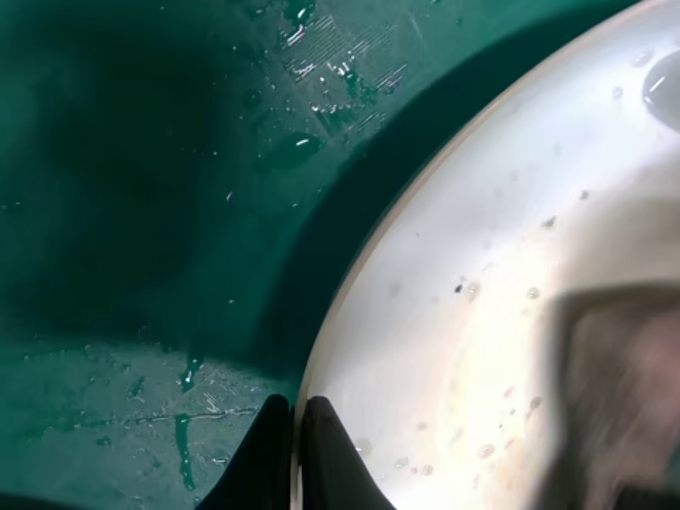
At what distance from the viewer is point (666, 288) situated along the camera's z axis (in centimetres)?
12.4

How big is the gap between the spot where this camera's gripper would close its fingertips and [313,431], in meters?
0.020

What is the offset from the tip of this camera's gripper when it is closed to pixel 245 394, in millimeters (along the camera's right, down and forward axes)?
(-12, -2, 10)

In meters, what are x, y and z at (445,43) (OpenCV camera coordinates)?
(0.020, -0.041, 0.091)

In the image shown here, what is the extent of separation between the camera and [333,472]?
6.3cm

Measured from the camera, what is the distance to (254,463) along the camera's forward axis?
64 millimetres

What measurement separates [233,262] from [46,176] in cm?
3.8

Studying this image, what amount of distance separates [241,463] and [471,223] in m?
0.067

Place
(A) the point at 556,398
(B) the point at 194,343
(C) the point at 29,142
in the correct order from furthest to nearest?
1. (A) the point at 556,398
2. (B) the point at 194,343
3. (C) the point at 29,142

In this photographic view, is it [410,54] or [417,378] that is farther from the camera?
[417,378]

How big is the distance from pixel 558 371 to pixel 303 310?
69 mm

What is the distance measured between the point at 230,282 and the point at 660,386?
12.1cm

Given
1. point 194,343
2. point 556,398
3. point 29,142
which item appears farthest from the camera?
point 556,398

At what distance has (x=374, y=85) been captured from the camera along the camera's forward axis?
90 mm

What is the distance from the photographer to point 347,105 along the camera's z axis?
9.0 centimetres

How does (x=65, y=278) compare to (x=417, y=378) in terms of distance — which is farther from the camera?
(x=417, y=378)

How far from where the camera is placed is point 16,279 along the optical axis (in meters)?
0.084

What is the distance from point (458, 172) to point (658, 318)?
0.072 metres

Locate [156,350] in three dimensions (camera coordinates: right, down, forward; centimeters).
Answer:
(-4.0, 2.1, 9.6)

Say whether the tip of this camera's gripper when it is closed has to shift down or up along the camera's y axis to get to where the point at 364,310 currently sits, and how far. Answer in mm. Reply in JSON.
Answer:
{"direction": "up", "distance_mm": 22}

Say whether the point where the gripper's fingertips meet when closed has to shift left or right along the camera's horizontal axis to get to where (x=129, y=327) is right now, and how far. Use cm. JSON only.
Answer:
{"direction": "left", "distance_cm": 3.4}

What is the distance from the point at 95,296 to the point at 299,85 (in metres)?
0.058

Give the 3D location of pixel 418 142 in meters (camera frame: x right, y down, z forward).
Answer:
(0.016, -0.023, 0.096)

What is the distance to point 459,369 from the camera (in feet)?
0.372

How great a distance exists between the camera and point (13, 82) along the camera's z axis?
7.4 centimetres

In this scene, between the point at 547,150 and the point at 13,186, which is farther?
the point at 547,150

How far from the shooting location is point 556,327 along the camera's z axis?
0.117 metres
